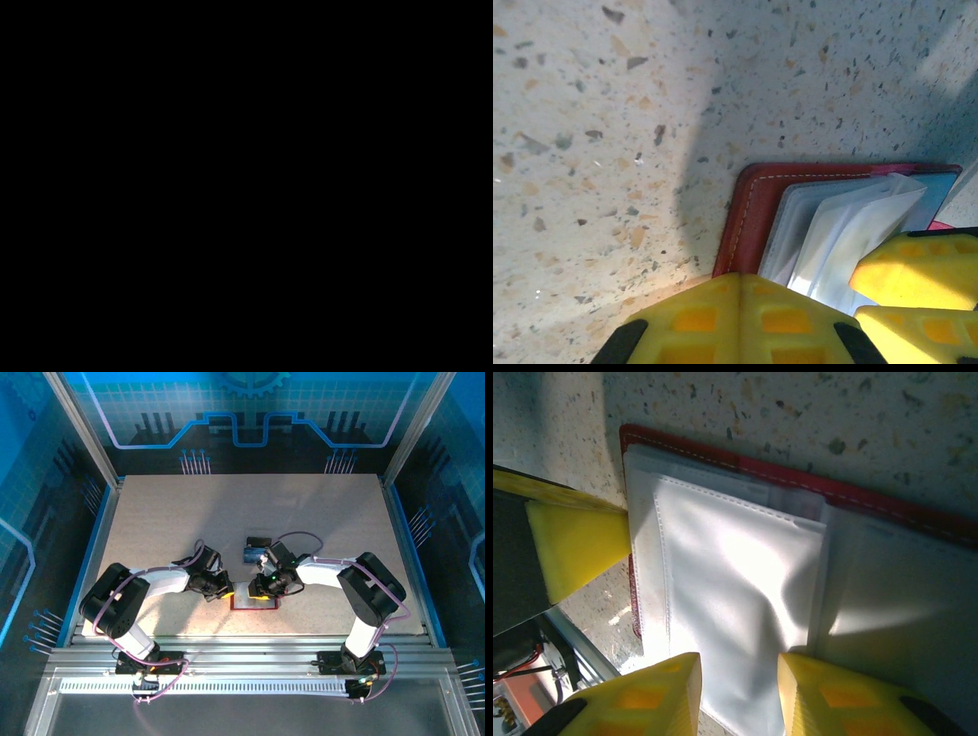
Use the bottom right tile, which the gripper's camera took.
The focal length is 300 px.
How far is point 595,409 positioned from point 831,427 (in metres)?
0.102

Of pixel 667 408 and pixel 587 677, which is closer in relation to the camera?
pixel 667 408

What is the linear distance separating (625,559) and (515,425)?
4.84 inches

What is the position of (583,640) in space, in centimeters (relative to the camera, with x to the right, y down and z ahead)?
(-14.3, 7.8, 27.5)

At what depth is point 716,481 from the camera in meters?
0.085

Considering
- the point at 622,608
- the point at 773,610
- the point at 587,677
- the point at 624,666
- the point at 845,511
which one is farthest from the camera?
the point at 587,677

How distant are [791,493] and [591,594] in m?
0.177

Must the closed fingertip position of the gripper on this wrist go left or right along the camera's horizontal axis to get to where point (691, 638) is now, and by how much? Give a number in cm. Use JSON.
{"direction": "left", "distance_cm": 2.0}

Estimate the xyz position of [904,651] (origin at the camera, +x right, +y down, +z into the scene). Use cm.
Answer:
(4.0, 2.2, 6.9)

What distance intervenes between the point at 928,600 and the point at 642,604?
0.116 metres

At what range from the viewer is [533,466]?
7.53 inches

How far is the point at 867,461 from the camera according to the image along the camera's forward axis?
6.1 centimetres

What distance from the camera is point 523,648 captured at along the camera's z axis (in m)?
0.334

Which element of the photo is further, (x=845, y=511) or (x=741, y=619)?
(x=741, y=619)

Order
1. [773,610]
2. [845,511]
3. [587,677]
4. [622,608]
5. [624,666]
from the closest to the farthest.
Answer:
[845,511] → [773,610] → [622,608] → [624,666] → [587,677]

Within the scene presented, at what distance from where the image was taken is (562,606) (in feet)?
0.883

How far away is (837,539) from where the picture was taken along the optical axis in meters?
0.069

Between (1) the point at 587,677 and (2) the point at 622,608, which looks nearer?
(2) the point at 622,608

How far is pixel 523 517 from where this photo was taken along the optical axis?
3.49 inches

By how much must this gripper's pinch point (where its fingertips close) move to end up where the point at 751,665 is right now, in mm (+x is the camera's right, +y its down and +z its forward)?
(4, 3, 10)

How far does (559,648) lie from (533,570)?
261mm

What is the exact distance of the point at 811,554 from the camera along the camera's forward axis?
0.240 feet

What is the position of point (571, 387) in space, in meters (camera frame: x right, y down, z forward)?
(-0.072, -0.073, 0.127)

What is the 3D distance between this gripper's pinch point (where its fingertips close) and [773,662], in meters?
0.011

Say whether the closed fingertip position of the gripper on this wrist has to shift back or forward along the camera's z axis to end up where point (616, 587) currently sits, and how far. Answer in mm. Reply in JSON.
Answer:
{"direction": "forward", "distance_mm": 77}

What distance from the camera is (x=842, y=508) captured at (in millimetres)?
66
